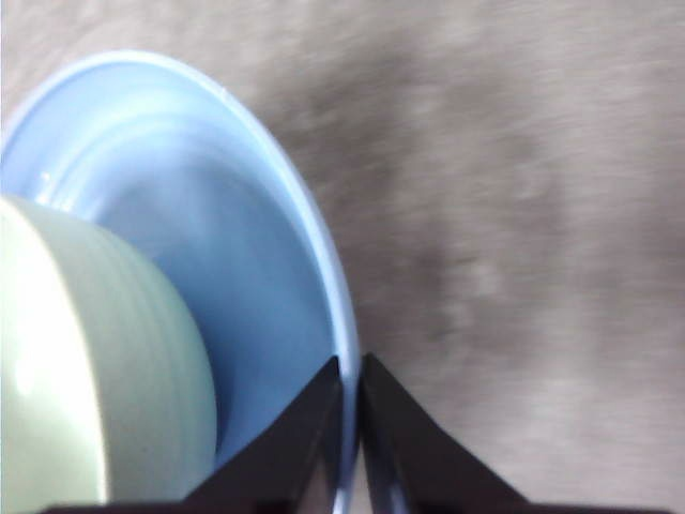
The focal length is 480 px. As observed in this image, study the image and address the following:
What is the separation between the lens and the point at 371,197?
225 mm

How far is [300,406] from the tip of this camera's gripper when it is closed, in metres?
0.031

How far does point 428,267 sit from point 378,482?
0.115 metres

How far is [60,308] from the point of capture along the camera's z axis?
105 mm

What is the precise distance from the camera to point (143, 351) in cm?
11.5

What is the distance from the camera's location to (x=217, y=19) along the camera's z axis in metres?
0.320

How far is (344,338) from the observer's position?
110mm

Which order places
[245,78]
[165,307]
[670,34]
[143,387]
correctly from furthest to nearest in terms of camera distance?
[245,78] > [670,34] > [165,307] > [143,387]

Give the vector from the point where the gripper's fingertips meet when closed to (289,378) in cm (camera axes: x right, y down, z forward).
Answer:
(-1.9, 0.5, 1.4)

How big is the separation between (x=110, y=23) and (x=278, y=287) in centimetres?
37.2

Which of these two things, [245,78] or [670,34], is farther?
[245,78]

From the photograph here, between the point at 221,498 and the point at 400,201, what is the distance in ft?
0.540

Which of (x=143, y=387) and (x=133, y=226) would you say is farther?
(x=133, y=226)

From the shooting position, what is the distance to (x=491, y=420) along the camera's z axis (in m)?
0.178

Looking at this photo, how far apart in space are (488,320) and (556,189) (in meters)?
0.056

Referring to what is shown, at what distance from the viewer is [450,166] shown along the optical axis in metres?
0.206

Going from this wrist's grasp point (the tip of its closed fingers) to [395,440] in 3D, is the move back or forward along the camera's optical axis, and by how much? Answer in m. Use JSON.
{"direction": "back", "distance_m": 0.042}

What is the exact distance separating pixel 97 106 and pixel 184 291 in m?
0.073

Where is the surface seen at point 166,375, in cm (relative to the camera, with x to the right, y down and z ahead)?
(-4.5, 2.9, 11.9)

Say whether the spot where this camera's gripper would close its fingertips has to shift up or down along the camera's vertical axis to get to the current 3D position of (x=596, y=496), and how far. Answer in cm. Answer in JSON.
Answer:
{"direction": "down", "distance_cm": 4.9}

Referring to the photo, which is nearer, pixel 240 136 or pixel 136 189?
pixel 240 136

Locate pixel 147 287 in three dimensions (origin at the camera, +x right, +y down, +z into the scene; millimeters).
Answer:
(-56, 9, 132)

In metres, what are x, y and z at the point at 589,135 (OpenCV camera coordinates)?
(0.088, -0.044, 0.180)

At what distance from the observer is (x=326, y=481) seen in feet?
0.304

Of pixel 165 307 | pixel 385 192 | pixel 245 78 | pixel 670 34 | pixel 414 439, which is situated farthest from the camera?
pixel 245 78

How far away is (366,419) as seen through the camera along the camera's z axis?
0.106m

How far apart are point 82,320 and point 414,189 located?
0.145 meters
